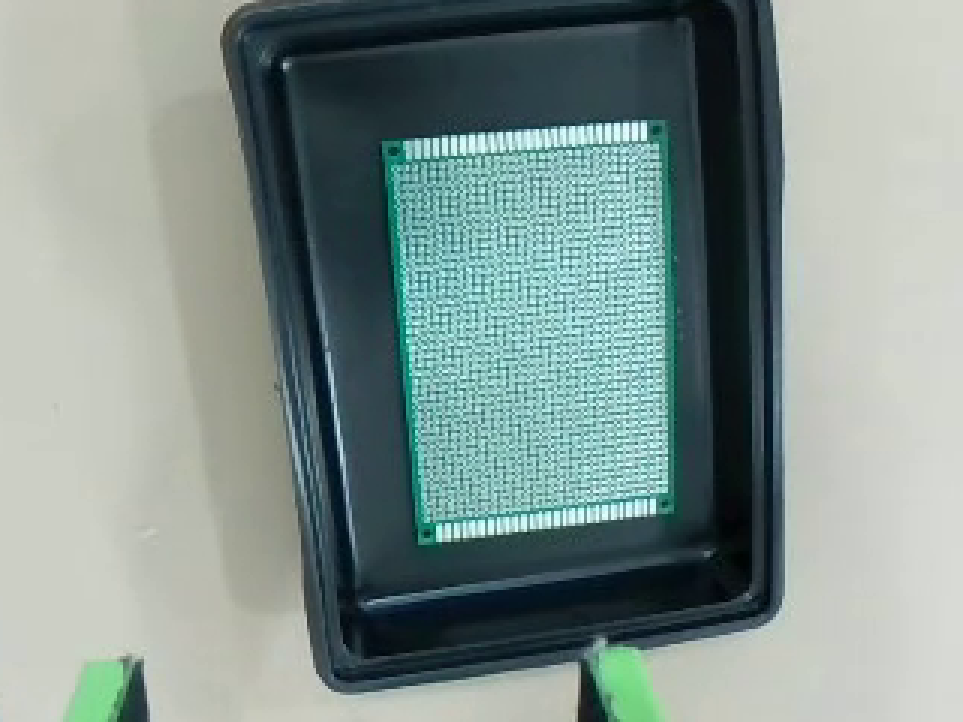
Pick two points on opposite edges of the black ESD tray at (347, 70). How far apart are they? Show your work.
Real size ≈ 13.2 cm
Opposite edges: (278, 350), (779, 278)
Apparent size = √((779 − 278)² + (350 − 278)²) = 506 px
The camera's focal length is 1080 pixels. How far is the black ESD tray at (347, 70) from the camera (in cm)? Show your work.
Depth = focal length × real size ÷ apparent size = 1080 × 13.2 ÷ 506 = 28.2 cm
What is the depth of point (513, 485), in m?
0.316
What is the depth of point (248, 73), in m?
0.250
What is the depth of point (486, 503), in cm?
31.8
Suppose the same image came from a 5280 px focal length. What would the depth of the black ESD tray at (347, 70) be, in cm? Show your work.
Depth = focal length × real size ÷ apparent size = 5280 × 13.2 ÷ 506 = 137.7 cm
